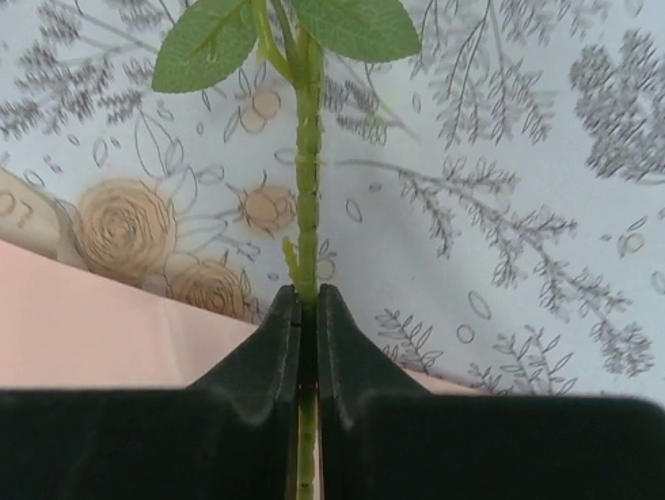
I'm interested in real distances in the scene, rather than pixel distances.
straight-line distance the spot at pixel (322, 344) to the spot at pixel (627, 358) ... 14.1cm
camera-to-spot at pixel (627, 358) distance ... 19.1cm
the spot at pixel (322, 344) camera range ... 10.0cm
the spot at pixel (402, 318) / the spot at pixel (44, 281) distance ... 13.4cm
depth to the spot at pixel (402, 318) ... 19.4cm
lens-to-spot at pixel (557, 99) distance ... 18.9cm
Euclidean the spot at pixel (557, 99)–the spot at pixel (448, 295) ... 8.0cm
